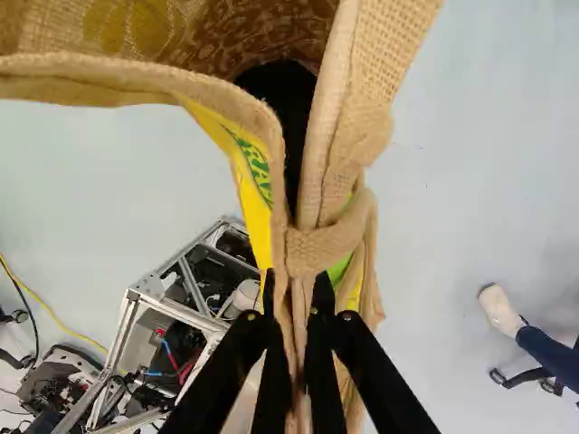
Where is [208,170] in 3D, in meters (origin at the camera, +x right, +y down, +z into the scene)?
(-0.367, -0.228, 0.880)

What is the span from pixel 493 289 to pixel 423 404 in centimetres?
86.2

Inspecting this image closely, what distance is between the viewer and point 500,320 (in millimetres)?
961

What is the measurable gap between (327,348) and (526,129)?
1.175 meters

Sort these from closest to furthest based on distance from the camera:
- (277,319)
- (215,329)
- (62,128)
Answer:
(277,319), (215,329), (62,128)

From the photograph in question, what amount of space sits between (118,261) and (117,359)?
72.4cm

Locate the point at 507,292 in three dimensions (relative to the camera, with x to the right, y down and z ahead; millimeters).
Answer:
(1005, 319, 1017)

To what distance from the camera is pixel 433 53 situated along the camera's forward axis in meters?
0.723

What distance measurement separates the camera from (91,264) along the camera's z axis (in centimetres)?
103.0

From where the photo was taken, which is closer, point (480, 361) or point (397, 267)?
point (397, 267)

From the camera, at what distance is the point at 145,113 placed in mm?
814

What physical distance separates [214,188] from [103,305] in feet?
2.949

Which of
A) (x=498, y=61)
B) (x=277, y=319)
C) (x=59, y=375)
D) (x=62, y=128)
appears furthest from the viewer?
(x=59, y=375)

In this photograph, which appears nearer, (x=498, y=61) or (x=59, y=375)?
(x=498, y=61)

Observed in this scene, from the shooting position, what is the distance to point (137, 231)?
3.184ft

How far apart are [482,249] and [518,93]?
0.621 m

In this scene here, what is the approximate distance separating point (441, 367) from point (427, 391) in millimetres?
194

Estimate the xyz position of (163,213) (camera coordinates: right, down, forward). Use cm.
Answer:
(-59.2, -5.4, 94.2)

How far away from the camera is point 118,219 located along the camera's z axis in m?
0.954

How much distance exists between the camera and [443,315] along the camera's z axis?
1070 mm

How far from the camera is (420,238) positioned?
94.6cm

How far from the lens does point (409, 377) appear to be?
47.82 inches

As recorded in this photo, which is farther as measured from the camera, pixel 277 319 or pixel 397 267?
pixel 397 267
